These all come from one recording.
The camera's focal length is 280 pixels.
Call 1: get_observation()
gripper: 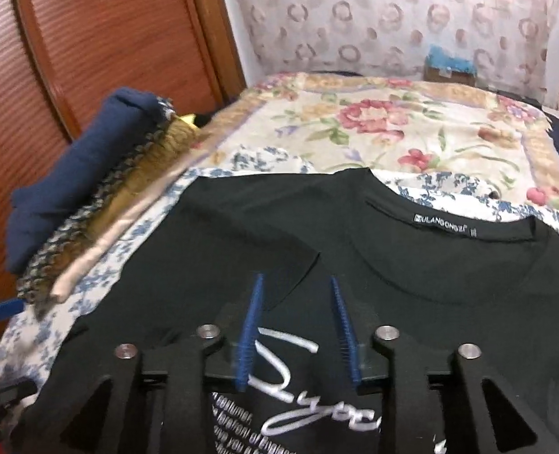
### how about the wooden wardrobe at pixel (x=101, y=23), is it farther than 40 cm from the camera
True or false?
True.

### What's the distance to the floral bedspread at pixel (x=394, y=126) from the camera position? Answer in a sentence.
From where the picture was taken, the floral bedspread at pixel (x=394, y=126) is about 82.0 cm away.

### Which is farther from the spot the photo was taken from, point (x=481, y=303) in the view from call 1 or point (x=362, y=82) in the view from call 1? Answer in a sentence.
Of point (x=481, y=303) in the view from call 1 and point (x=362, y=82) in the view from call 1, the more distant from the viewpoint is point (x=362, y=82) in the view from call 1.

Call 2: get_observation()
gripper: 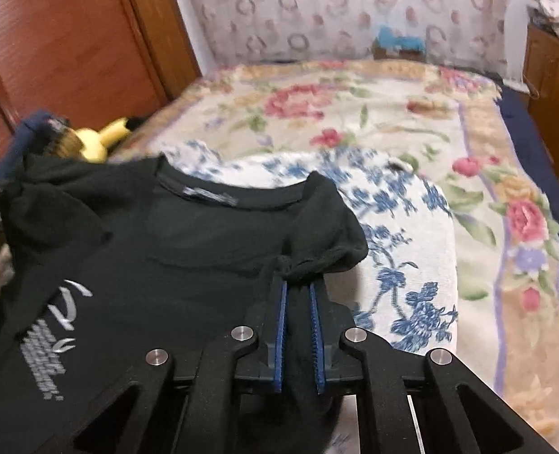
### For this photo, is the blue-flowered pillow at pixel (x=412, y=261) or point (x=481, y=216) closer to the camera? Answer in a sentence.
Looking at the blue-flowered pillow at pixel (x=412, y=261) and point (x=481, y=216), the camera sits closer to the blue-flowered pillow at pixel (x=412, y=261).

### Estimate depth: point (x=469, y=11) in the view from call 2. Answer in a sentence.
Relative to the camera, point (x=469, y=11) in the view from call 2 sits at a depth of 96.7 cm.

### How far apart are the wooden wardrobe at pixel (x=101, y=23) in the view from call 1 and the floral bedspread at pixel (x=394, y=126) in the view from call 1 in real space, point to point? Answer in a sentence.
The distance separating the wooden wardrobe at pixel (x=101, y=23) in the view from call 1 and the floral bedspread at pixel (x=394, y=126) in the view from call 1 is roughly 105.7 cm.

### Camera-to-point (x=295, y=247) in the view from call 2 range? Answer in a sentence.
The depth of point (x=295, y=247) in the view from call 2 is 14.8 cm.

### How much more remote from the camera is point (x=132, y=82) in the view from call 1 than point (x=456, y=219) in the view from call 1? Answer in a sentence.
Taking point (x=456, y=219) in the view from call 1 as the reference, point (x=132, y=82) in the view from call 1 is farther away by 57.3 cm.

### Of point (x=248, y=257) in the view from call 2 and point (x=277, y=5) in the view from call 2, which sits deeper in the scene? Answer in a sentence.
As for point (x=248, y=257) in the view from call 2 and point (x=277, y=5) in the view from call 2, the farther away is point (x=277, y=5) in the view from call 2.

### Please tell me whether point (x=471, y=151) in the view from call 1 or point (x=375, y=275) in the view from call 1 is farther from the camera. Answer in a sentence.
Between point (x=471, y=151) in the view from call 1 and point (x=375, y=275) in the view from call 1, the greater distance from the camera belongs to point (x=471, y=151) in the view from call 1.

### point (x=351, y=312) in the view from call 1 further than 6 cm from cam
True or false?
True.

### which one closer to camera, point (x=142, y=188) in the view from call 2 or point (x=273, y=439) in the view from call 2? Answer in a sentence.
Of point (x=142, y=188) in the view from call 2 and point (x=273, y=439) in the view from call 2, the lower depth value goes to point (x=273, y=439) in the view from call 2.

